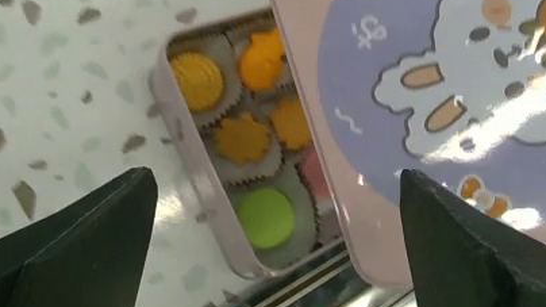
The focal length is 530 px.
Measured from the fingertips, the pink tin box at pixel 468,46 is 147 mm away.
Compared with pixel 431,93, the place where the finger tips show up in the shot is lower.
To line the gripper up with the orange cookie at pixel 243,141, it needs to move 35 mm left.
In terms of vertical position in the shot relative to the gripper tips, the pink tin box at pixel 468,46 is further up.
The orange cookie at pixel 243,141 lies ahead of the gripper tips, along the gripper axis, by 151 mm.
